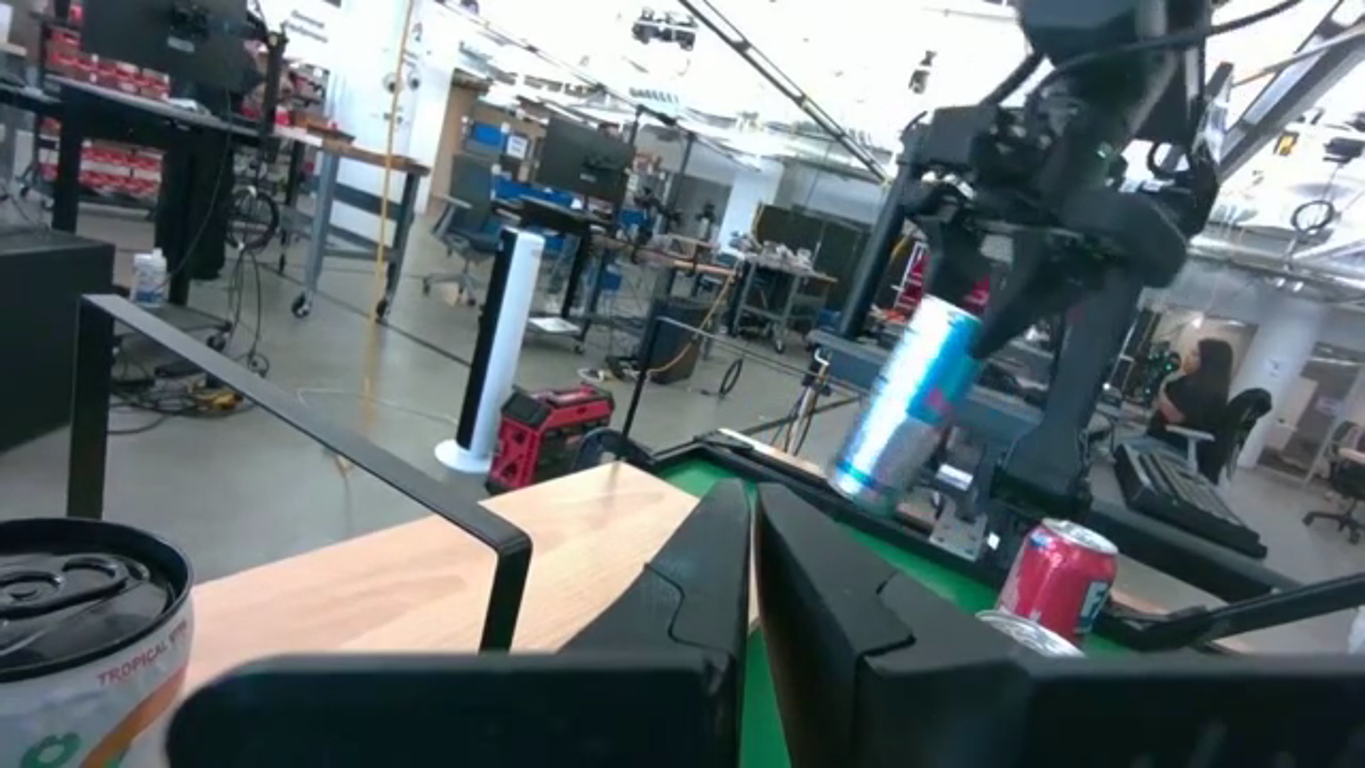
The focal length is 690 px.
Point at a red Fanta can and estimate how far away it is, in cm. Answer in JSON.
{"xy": [1063, 572], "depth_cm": 50.1}
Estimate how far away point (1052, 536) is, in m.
0.516
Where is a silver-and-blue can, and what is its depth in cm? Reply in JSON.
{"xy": [926, 376], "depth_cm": 40.7}
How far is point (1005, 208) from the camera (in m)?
0.418
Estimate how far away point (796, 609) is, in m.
0.078
